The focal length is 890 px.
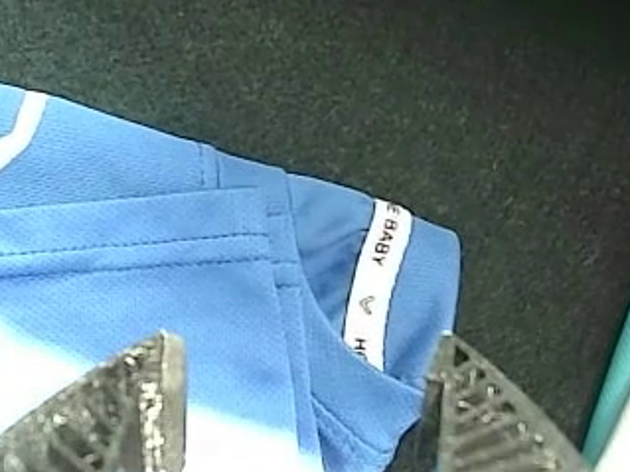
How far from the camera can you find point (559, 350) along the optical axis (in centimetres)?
27.9

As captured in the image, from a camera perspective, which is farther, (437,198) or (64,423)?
(437,198)

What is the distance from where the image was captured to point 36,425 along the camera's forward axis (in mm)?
109

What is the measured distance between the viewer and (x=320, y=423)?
10.10 inches

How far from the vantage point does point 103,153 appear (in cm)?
25.2

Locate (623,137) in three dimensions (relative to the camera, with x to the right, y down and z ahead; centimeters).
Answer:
(9.3, -3.0, 28.7)

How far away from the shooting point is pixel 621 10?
11.43 inches

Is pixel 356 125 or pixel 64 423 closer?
pixel 64 423

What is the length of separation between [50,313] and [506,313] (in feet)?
0.440

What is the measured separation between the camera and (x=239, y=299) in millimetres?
254

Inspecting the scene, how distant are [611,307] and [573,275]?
15mm

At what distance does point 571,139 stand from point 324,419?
11.4 cm

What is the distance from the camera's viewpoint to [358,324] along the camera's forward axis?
0.262 m

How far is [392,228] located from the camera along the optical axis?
0.266 meters

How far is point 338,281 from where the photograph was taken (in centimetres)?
26.2

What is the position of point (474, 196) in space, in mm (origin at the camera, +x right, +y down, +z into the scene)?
(48, -12, 277)

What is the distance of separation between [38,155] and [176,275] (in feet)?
0.172

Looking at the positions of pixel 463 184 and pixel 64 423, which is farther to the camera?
pixel 463 184

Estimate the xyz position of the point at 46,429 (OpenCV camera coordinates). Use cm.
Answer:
(-3.3, 2.4, 10.9)

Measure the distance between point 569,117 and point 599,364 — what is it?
7.5 cm

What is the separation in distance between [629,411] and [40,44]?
0.195 m
